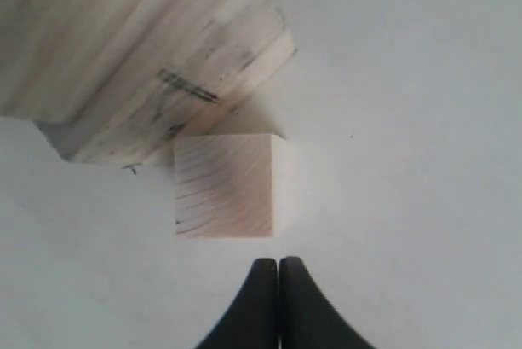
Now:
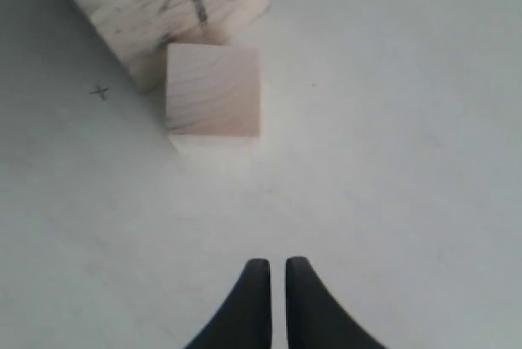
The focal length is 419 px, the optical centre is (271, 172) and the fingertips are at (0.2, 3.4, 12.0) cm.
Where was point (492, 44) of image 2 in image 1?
out of view
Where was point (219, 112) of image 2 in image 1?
[228, 212]
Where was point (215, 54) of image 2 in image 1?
[220, 145]
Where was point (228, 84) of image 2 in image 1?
[236, 178]
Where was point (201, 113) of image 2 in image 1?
[209, 213]
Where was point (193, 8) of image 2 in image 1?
[195, 98]
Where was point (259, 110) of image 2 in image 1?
[270, 206]
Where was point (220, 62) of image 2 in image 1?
[227, 154]
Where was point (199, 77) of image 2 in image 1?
[205, 173]
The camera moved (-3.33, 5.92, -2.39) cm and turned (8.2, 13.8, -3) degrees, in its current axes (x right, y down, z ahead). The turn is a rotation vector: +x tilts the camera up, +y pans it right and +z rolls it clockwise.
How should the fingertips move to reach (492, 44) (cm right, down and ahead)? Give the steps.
Match in image 1: out of view, so can't triangulate
Depth ≈ 22.7 cm
Right of the camera ≈ 11.9 cm
Down from the camera ≈ -6.8 cm
Offset = (right, down, depth) - fingertips = (11.9, -6.8, 22.7) - (0.2, 3.4, 12.0) = (11.7, -10.2, 10.7) cm
Would closing now pinch that exact spot? no
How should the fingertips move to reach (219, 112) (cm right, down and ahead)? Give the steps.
Match in image 1: (228, 212)
Lens distortion: small
Without the rotation = (228, 212) rotated by (-8.2, -13.8, 3) degrees = (115, 273)
Shift in y = 273 - 112 = 161 px
Pixels from centre = 273 - 172 = 101 px
Depth = (focal length * move down - pixels from centre * move ahead) / shift = (419 * 5.92 - 101 * (-2.39)) / 161 = (2480.48 - (-241.39)) / 161 = 2721.87 / 161 = 16.9 cm
Right of the camera = (x - centre x) * depth / focal length = (219 - 271) * 16.9 / 419 = -2.1 cm
Down from the camera = (y - centre y) * depth / focal length = (112 - 172) * 16.9 / 419 = -2.4 cm
Offset = (right, down, depth) - fingertips = (-2.1, -2.4, 16.9) - (0.2, 3.4, 12.0) = (-2.3, -5.8, 4.9) cm
Would closing now pinch that exact spot? no
